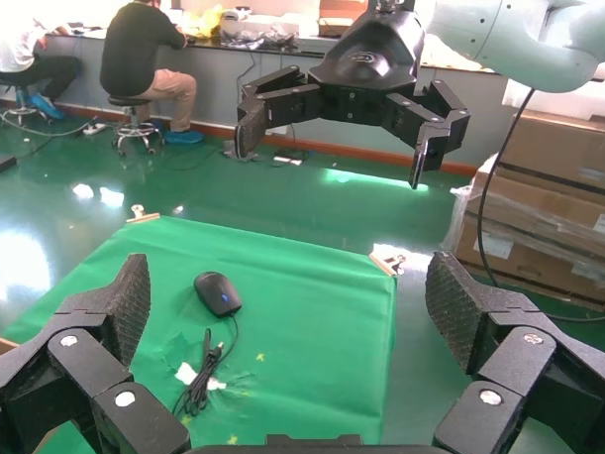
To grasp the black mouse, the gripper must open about 59 mm.
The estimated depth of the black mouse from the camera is 728 mm.
